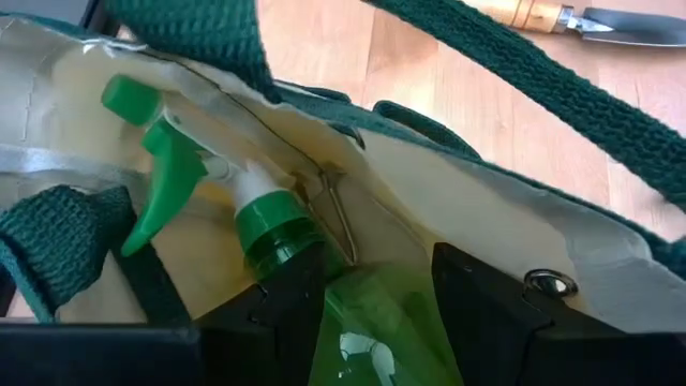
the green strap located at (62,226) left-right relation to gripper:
Left.
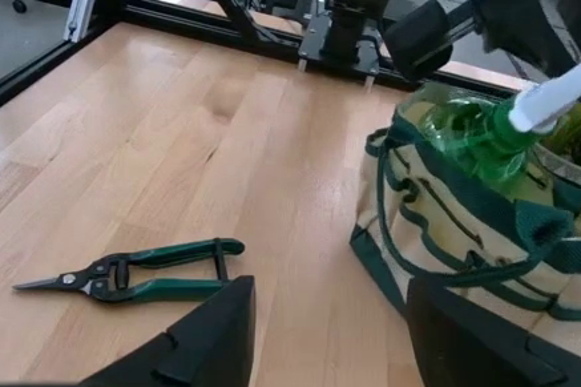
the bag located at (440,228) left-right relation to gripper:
Right.
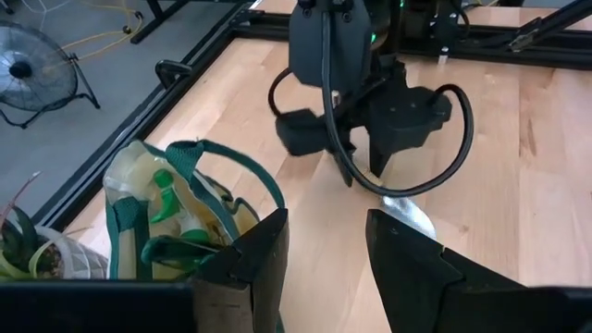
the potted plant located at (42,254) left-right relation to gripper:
Left.
